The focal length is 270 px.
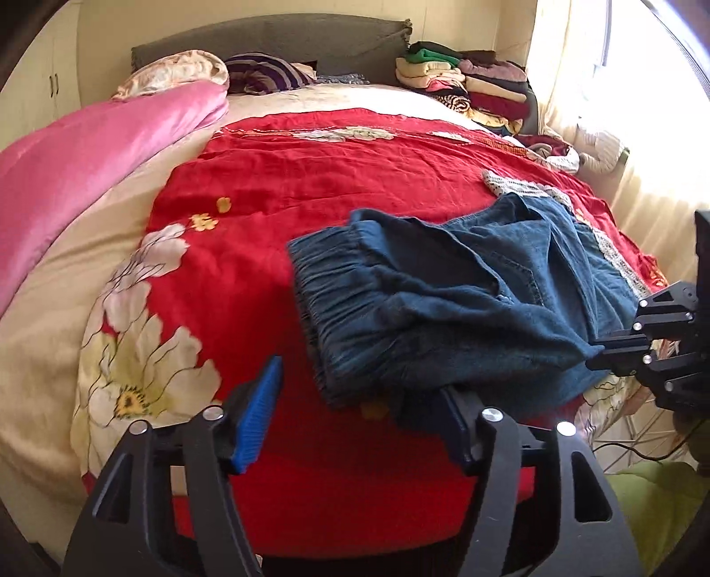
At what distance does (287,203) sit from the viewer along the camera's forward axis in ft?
0.91

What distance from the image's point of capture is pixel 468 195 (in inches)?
13.08

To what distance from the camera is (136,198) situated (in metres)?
0.29

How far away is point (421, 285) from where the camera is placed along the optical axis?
12.1 cm

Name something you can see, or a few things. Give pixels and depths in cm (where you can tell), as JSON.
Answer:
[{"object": "headboard", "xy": [275, 40]}, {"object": "blue jeans", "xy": [443, 302], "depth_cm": 11.1}]

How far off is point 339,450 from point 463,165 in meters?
0.46

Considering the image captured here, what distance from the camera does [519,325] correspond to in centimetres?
10.0

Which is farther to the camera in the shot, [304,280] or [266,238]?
[266,238]

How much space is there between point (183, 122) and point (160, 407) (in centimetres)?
71.8

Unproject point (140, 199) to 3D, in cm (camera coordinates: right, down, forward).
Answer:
(-31.2, -13.6, 29.3)

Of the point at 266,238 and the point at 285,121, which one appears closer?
the point at 266,238

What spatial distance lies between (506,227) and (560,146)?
5.833 feet

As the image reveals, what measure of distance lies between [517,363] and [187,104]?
853 mm

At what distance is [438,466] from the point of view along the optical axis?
0.12 metres

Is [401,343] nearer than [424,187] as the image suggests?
Yes

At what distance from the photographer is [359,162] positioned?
0.34 metres

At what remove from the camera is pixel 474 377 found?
9.5 centimetres

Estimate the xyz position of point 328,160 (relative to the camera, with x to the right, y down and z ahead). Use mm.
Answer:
(-32, -172, 327)
